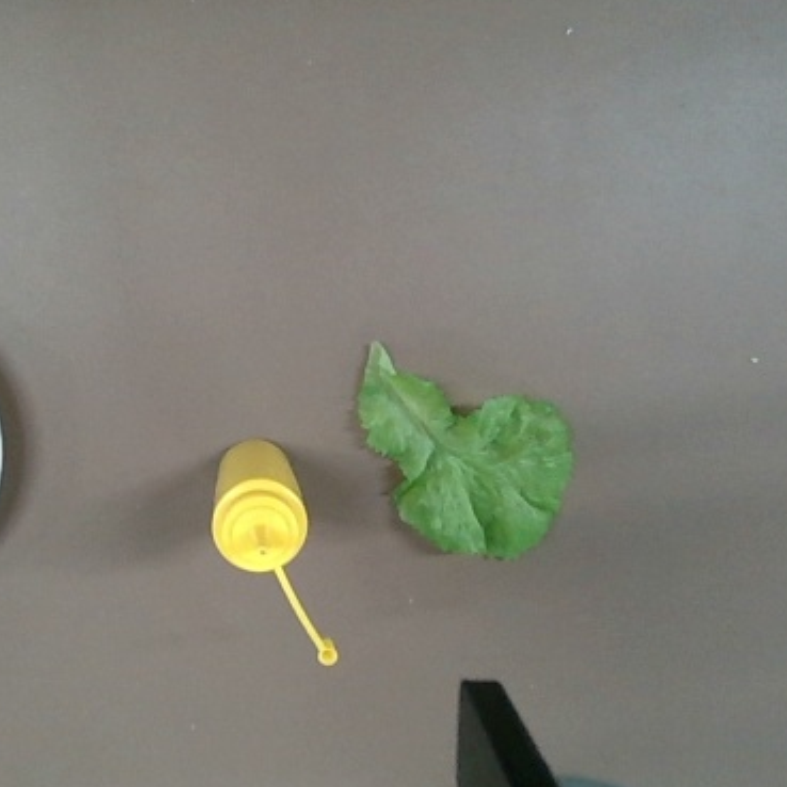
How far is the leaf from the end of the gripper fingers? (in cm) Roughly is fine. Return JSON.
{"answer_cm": 40}
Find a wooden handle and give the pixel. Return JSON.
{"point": null}
